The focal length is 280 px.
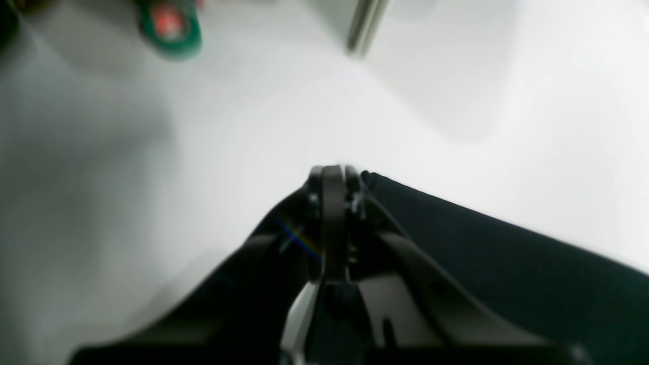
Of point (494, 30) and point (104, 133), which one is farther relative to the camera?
point (494, 30)

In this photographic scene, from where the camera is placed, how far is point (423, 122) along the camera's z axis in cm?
30.5

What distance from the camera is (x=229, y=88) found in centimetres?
28.5

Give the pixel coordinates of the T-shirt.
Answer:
(507, 263)

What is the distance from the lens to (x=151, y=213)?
0.230m

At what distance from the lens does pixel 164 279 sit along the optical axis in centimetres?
21.8

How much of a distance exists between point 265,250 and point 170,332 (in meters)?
0.028

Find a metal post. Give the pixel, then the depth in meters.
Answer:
(365,25), 0.286 meters

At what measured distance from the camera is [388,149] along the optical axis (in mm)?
289

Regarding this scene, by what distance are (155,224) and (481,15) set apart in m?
0.452

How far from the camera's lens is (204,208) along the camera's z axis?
239mm

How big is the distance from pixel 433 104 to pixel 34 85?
1.310ft

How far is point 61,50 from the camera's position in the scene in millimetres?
269

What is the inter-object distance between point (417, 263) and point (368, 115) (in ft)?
0.816

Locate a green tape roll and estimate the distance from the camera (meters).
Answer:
(170, 28), 0.286 meters

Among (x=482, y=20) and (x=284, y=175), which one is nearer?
(x=284, y=175)

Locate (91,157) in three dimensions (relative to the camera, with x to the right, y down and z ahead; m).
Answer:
(-0.208, -0.024, 0.238)

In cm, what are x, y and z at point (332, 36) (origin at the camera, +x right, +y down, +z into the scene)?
(0.3, -17.8, 32.8)

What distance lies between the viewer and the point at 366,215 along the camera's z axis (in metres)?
0.092
